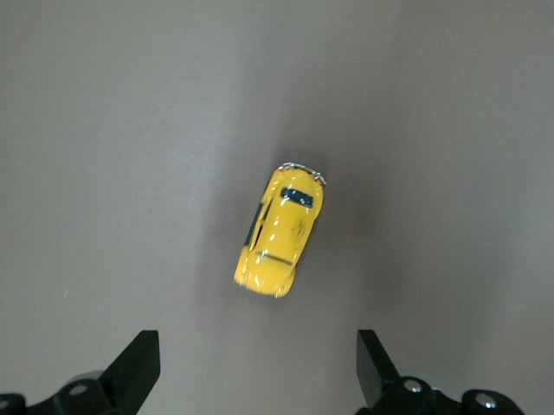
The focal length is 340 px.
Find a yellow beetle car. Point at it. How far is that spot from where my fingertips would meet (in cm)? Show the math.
Where the fingertips would meet: at (258, 337), depth ≈ 16.4 cm
Yellow beetle car: at (289, 207), depth ≈ 24.5 cm
Forward = object depth - fingertip depth = 24.5 - 16.4 = 8.1 cm
Right of the fingertips ≈ 1.8 cm
Down from the fingertips ≈ -6.5 cm
Distance = √(forward² + right² + down²) = √(8.1² + 1.8² + (-6.5)²) = 10.5 cm
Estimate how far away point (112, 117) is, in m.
0.26
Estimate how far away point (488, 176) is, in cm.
28.7
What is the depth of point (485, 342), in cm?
31.0
